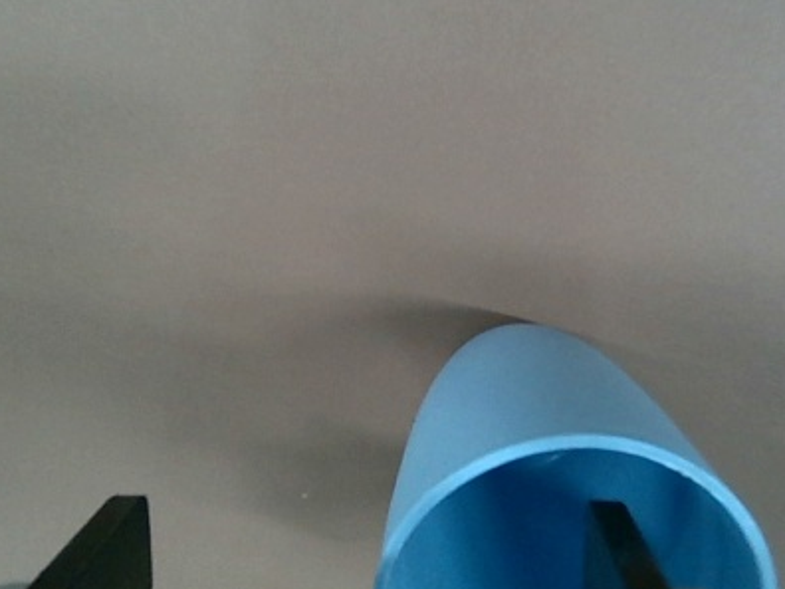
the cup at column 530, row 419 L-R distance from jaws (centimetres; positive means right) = +3
